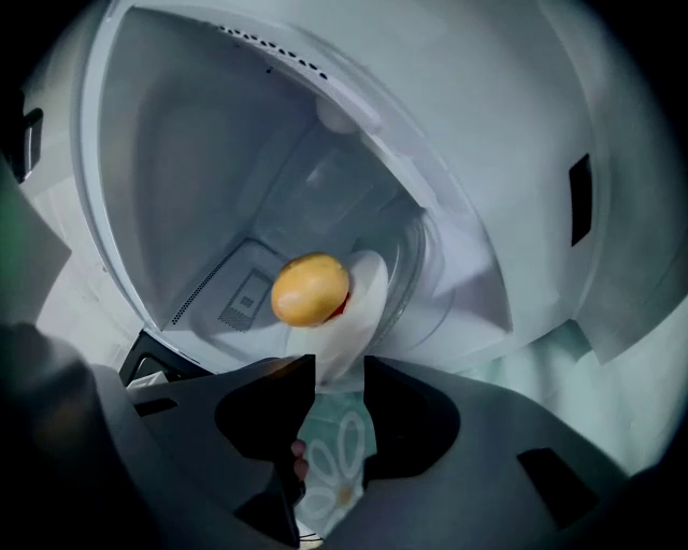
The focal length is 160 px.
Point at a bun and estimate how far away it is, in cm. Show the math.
Position in the image: (311, 287)
Edge pixels: (272, 290), (349, 290)
Apparent span = 349 - 272 = 77 px
Physical span: about 7.2 cm
Depth = focal length * physical span / apparent span = 160 * 7.2 / 77 = 15.0 cm
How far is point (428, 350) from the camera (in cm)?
8.0
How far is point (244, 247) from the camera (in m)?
0.302
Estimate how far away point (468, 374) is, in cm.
8.4
